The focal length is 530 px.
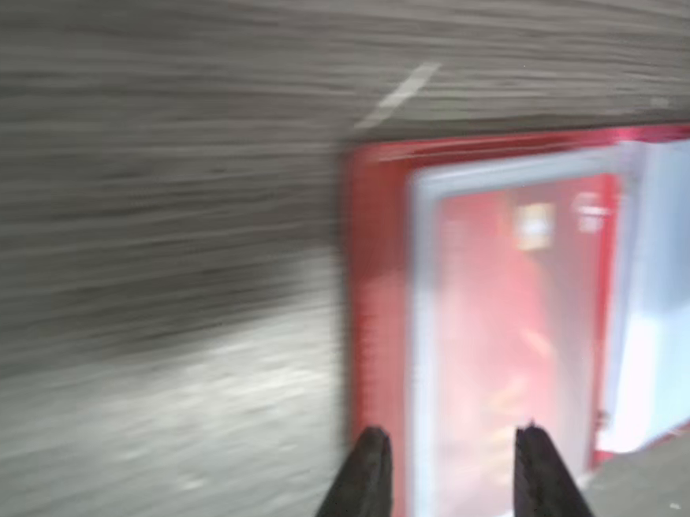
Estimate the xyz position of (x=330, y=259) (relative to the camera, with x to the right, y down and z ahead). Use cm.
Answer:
(-0.2, 0.0, 12.1)

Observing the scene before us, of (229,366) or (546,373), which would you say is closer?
(229,366)

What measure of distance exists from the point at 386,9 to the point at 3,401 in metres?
0.098

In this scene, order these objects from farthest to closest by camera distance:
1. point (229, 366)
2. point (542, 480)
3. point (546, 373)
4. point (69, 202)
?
point (546, 373) → point (229, 366) → point (69, 202) → point (542, 480)

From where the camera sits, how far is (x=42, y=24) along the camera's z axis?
0.091 metres

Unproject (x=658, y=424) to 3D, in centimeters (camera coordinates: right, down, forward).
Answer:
(10.4, 5.1, 16.9)

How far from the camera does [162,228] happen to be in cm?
10.8

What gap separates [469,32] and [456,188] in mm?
34

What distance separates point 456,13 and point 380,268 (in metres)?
0.057

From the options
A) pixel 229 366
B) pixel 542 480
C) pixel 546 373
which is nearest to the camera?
pixel 542 480

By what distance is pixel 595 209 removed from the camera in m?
0.134

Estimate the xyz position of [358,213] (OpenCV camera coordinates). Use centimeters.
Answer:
(0.4, -1.0, 11.8)

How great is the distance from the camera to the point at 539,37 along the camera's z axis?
0.382 feet

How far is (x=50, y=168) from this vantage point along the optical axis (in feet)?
0.327

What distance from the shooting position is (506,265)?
0.131 metres

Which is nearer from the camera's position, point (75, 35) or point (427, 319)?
point (75, 35)

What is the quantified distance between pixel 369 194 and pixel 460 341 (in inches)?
1.72

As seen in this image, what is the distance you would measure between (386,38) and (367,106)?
0.014 metres

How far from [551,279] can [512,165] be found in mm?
33

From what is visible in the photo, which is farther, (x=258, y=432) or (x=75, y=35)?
(x=258, y=432)

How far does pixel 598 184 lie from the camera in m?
0.131

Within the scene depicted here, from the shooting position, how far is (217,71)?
101 mm

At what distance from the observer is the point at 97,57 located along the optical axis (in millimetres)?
95
